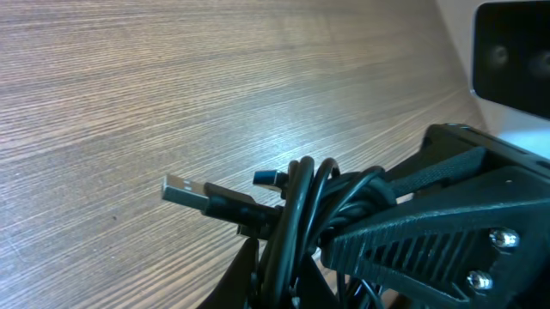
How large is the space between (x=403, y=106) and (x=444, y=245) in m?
0.480

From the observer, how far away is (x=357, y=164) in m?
0.423

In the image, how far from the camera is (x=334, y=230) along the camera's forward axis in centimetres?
10.1

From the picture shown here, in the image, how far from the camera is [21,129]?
218 mm

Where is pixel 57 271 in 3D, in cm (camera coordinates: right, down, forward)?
(-16.8, 8.9, 21.2)

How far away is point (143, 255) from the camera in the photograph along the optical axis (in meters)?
0.245

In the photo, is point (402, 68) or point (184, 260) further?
point (402, 68)

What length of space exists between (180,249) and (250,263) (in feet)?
0.706

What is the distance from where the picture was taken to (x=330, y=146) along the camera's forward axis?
40.0 centimetres

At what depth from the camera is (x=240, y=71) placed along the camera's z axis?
13.45 inches

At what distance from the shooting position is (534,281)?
0.106 metres

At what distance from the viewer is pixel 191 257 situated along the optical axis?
0.266 meters

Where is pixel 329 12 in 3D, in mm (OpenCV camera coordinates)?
(90, -239, 462)

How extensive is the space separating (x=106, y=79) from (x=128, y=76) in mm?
19

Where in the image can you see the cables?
[296, 227]

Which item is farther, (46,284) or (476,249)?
(46,284)

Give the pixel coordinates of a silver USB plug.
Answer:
(179,189)

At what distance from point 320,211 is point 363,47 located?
473 millimetres

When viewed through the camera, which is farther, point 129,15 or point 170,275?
point 129,15
